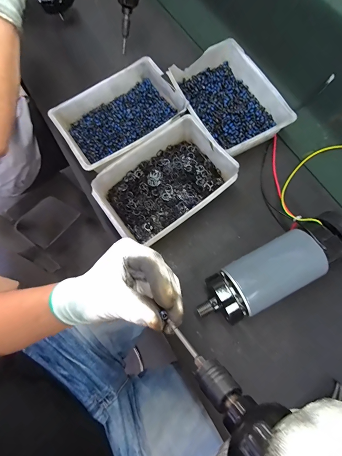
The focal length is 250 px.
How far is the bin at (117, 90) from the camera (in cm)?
43.9
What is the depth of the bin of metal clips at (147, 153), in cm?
39.8
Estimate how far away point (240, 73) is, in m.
0.42
